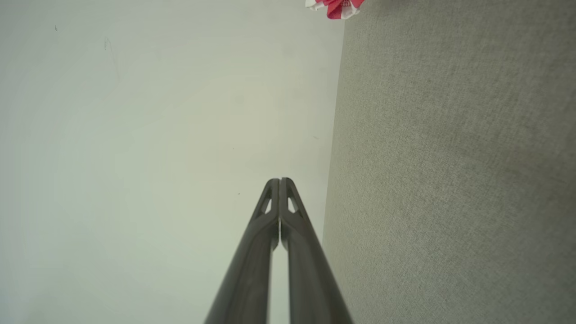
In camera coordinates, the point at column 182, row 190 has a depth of 12.8 inches.
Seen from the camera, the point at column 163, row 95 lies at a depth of 11.3 inches.
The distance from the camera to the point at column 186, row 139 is 11.9 inches.
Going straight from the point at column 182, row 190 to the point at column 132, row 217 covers 3.5 inches.
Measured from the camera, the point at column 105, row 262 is 14.1 inches away.
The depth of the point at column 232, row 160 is 12.6 inches.
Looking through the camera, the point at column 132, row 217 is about 12.9 inches away.
